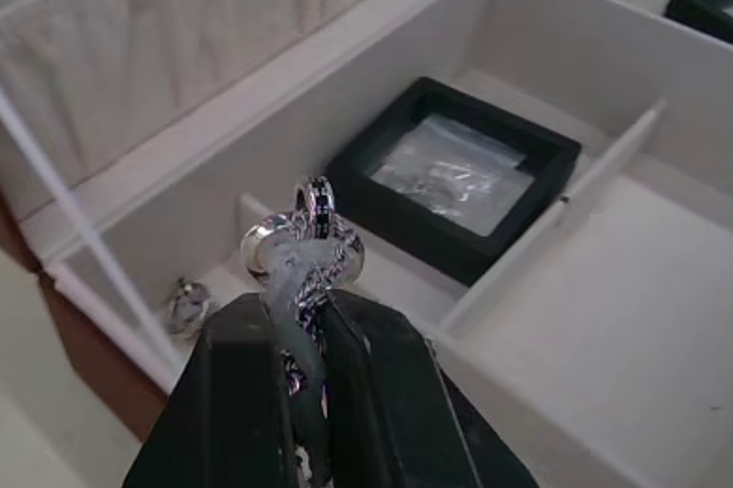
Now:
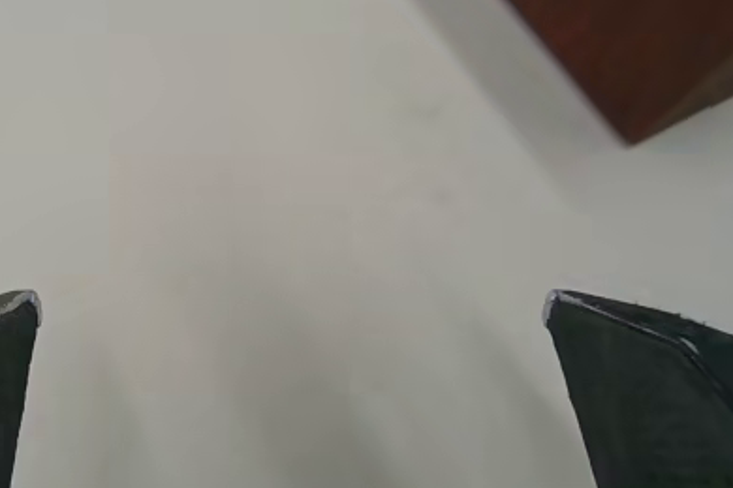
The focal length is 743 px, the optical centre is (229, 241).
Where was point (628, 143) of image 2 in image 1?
out of view
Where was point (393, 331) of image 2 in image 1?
out of view
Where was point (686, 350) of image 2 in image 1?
on the gripper
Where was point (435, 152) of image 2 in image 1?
out of view
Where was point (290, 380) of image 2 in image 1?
out of view
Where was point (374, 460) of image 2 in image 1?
out of view
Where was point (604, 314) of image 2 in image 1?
on the gripper
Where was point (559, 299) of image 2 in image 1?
on the gripper
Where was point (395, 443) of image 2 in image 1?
out of view
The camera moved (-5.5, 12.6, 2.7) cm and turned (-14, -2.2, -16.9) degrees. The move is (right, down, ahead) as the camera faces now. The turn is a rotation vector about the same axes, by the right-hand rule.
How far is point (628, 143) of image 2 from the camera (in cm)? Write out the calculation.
Match in image 1: out of view, so can't triangulate
Depth by eye ≈ 16.6 cm
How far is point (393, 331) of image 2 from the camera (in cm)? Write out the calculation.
Match in image 1: out of view, so can't triangulate
Depth by eye ≈ 14.1 cm
